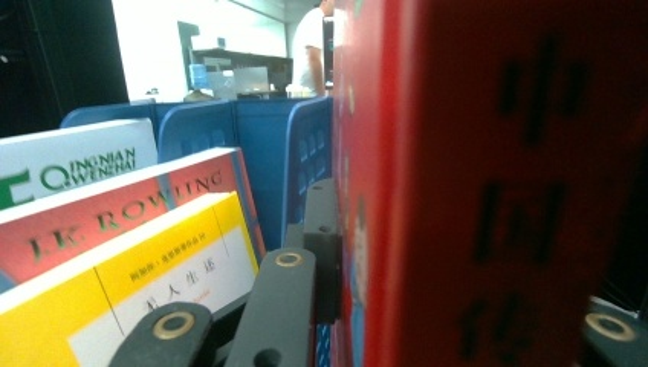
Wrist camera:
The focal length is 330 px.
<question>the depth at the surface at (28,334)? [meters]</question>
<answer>0.11</answer>
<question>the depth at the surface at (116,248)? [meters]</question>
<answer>0.14</answer>
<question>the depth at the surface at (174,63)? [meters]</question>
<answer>3.04</answer>
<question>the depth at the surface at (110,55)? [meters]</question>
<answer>1.20</answer>
